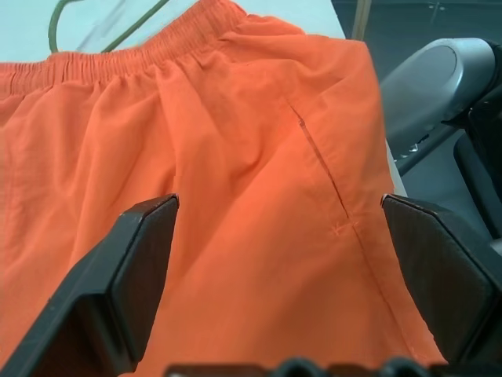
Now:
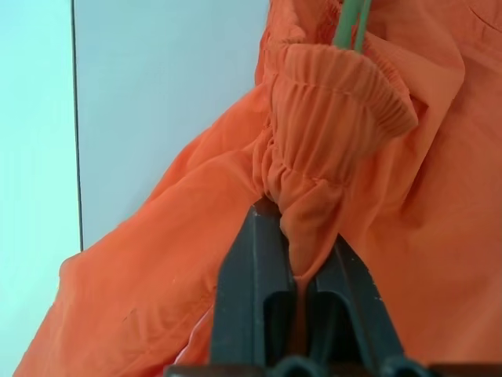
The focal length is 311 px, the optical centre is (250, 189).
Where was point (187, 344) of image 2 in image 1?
out of view
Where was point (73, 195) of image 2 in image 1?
out of view
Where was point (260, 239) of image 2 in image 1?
moved
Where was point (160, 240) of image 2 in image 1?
out of view
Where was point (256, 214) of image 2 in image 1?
moved
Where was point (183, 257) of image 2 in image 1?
out of view
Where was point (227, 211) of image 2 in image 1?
out of view
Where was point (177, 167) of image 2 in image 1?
out of view
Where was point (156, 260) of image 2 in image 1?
out of view
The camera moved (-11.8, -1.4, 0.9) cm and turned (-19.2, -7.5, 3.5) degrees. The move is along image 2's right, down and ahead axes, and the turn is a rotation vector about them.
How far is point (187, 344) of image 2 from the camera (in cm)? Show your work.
In image 1: out of view, so can't triangulate
Depth by eye: about 9.0 cm
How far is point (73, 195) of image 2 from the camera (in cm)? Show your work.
In image 1: out of view, so can't triangulate
Depth by eye: about 26.2 cm
